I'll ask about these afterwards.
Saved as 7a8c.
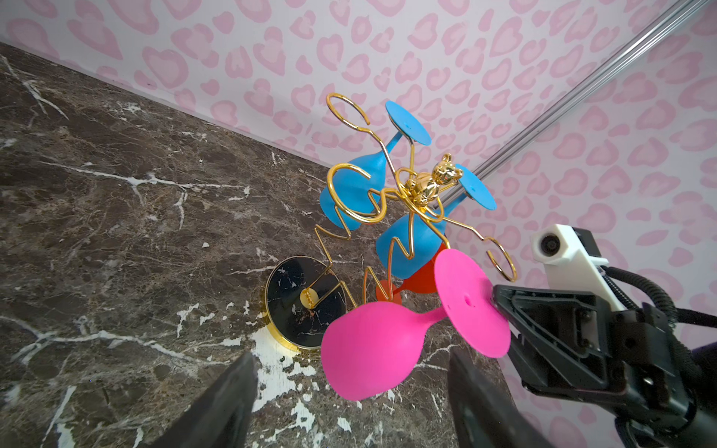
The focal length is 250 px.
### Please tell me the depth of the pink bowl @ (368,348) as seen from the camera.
234 mm

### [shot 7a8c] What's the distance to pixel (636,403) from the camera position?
157 mm

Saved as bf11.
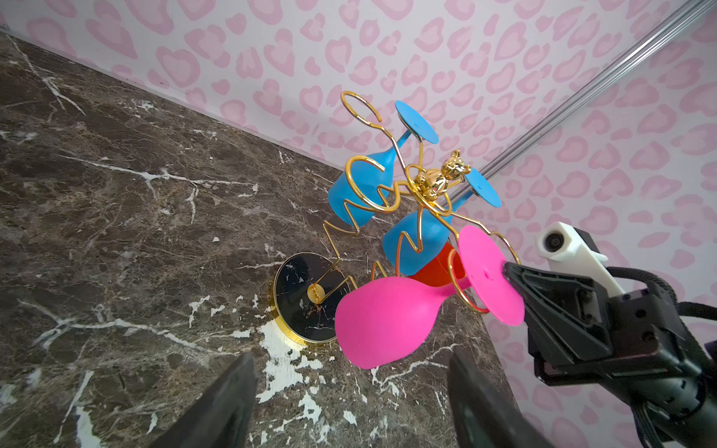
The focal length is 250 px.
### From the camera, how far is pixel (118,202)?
365 mm

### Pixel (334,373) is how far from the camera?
413 mm

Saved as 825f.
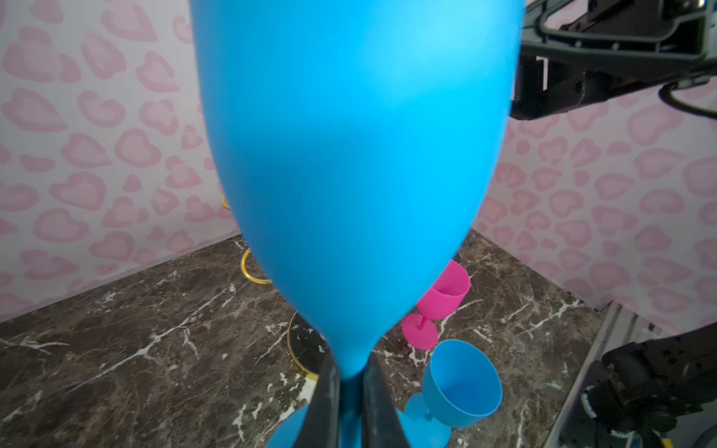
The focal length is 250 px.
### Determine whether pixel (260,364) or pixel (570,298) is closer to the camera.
pixel (260,364)

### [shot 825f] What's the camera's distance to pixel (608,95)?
176 mm

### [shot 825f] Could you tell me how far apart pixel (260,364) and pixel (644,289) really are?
865 mm

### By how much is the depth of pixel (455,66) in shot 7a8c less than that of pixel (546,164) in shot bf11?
162 mm

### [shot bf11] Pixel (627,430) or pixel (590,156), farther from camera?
pixel (590,156)

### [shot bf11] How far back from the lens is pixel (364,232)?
645 mm

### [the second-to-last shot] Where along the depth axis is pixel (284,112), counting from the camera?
616 mm

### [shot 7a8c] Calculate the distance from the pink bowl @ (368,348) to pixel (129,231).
369 mm

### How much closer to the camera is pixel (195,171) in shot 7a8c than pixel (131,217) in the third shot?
76 mm

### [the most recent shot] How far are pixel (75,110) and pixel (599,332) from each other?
1108 mm

